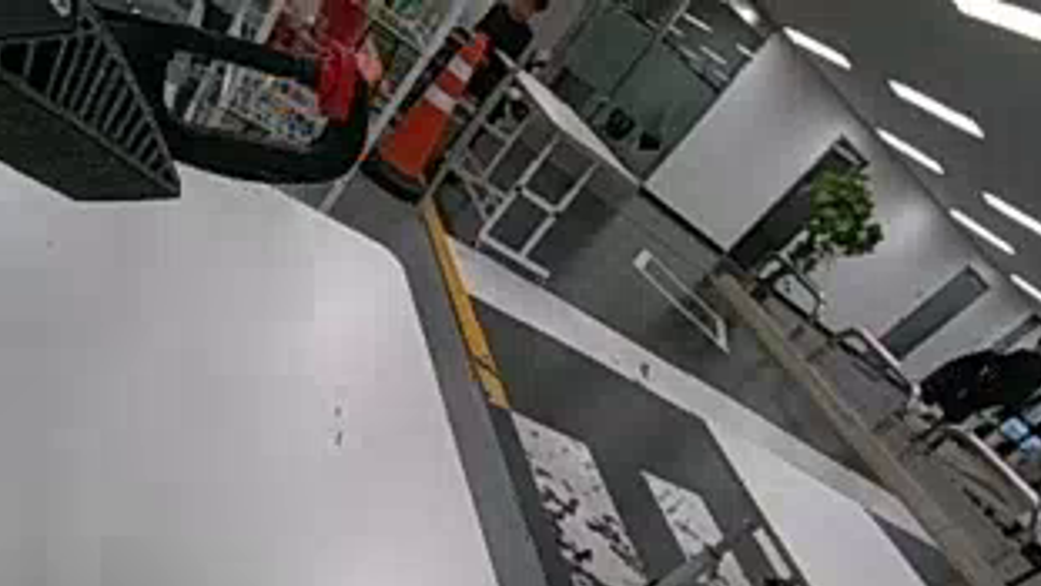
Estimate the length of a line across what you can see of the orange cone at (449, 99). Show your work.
Physical size ≈ 77.4 cm
Opposite edges: (388, 186), (487, 47)
Apparent size = √((487 - 388)² + (186 - 47)²) = 171 px
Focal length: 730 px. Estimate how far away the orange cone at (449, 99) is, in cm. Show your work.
Depth = focal length · physical size / apparent size = 730 · 77.4 / 171 = 330.4 cm
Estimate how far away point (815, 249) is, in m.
7.010
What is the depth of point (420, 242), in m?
3.314
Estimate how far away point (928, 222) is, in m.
6.740
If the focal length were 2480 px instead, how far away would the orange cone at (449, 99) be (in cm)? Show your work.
Depth = focal length · physical size / apparent size = 2480 · 77.4 / 171 = 1122.5 cm
